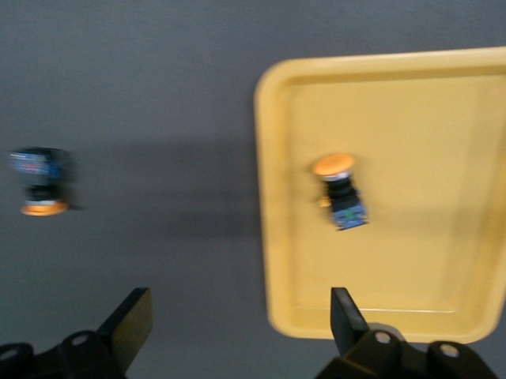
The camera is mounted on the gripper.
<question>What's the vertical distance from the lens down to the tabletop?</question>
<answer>32.6 centimeters.</answer>
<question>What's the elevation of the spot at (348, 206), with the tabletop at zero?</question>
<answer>3.4 centimeters.</answer>
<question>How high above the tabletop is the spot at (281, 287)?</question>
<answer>2.4 centimeters.</answer>
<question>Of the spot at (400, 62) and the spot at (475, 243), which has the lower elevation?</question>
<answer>The spot at (475, 243).</answer>
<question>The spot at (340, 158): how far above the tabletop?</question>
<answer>1.7 centimeters.</answer>
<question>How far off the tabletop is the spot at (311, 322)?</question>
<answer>1.7 centimeters.</answer>
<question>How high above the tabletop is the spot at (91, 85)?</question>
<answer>0.0 centimeters.</answer>
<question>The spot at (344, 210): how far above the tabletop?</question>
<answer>3.5 centimeters.</answer>
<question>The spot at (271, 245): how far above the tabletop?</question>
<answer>3.0 centimeters.</answer>
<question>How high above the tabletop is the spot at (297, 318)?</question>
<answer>1.5 centimeters.</answer>
